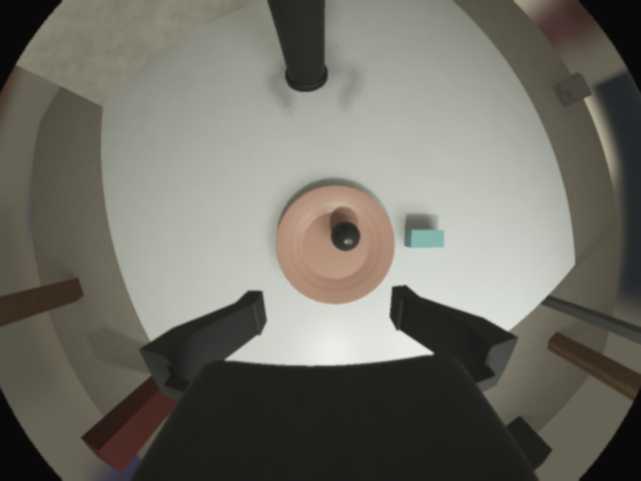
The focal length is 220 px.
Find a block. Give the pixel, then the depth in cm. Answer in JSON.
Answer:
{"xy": [424, 238], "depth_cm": 35.4}

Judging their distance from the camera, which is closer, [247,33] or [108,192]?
[247,33]

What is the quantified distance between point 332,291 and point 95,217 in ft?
7.149

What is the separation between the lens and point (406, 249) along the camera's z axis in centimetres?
39.1

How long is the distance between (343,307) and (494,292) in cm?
36.6

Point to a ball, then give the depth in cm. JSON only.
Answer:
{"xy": [346, 235], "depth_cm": 33.8}

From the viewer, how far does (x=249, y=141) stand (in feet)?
1.266

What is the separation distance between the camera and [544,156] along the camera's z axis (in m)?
0.366

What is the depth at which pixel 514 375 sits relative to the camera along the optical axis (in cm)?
118.9

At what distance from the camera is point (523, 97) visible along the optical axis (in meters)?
0.356

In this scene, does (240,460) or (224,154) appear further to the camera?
(224,154)

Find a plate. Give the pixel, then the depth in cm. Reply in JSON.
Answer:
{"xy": [317, 254], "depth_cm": 39.1}

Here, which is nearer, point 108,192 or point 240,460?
point 240,460

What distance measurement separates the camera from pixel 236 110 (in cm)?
38.2

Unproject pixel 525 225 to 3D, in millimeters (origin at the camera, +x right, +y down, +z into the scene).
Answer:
(517, -37, 380)

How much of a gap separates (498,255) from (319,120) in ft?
1.601

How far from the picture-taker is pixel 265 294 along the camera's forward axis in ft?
1.318

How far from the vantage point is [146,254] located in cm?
40.5

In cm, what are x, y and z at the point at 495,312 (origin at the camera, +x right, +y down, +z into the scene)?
(42.6, 17.4, 39.4)
